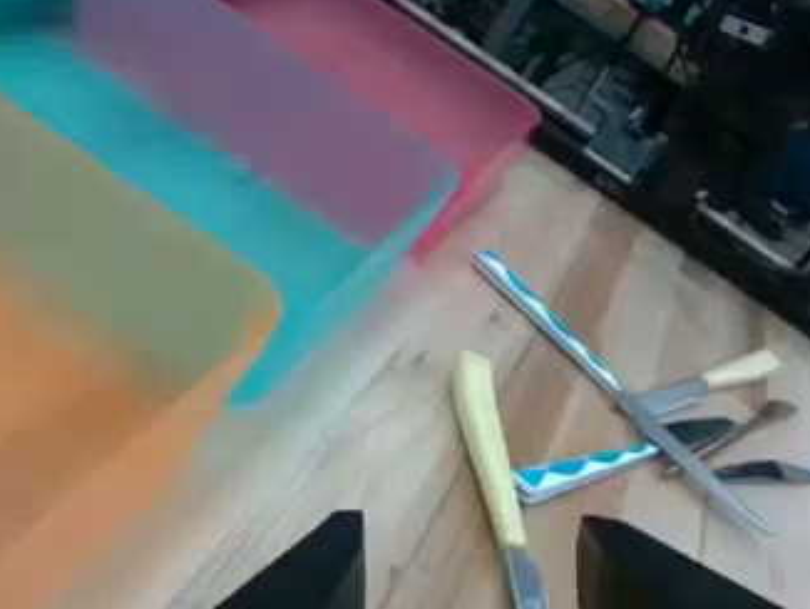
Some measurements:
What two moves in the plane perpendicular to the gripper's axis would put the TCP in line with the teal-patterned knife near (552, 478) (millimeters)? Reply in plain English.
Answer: The alignment correction needed for the teal-patterned knife near (552, 478) in the gripper's own frame is 57 millimeters right and 95 millimeters down.
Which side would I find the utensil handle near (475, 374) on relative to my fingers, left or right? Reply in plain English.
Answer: Relative to my fingers, the utensil handle near (475, 374) is on my right.
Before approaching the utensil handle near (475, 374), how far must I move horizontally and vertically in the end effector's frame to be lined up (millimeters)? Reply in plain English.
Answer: The sideways and vertical offset from the gripper's axis to the utensil handle near (475, 374) is 25 millimeters right and 58 millimeters down.
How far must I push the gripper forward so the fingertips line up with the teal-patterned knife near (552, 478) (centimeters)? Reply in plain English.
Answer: The forward offset of the teal-patterned knife near (552, 478) from the gripper's fingertips along the approach axis is 22.7 centimeters.
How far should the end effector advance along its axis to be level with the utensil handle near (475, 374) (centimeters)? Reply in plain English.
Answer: The approach-axis offset between the TCP and the utensil handle near (475, 374) is 26.3 centimeters.
